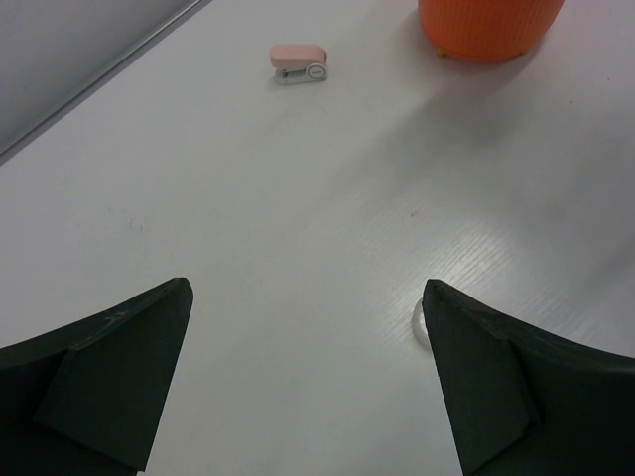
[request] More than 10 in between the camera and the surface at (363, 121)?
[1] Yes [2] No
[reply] 1
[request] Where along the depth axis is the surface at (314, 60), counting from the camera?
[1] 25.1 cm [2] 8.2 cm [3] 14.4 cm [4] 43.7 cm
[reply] 4
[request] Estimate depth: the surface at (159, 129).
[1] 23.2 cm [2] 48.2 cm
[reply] 2
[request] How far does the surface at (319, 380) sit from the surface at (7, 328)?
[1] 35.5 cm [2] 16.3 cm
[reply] 1
